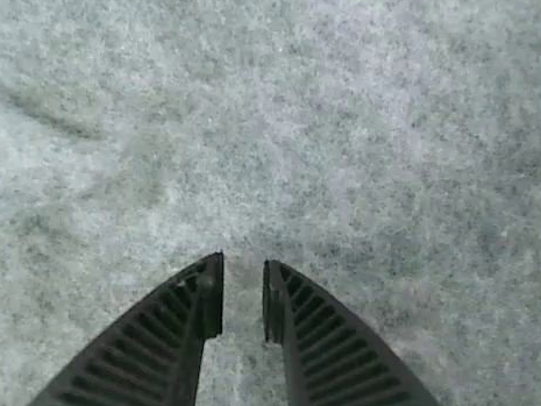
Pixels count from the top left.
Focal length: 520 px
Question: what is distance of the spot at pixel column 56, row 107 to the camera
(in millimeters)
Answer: 144

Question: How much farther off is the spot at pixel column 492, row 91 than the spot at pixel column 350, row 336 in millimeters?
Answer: 42

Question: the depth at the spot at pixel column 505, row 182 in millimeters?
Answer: 142

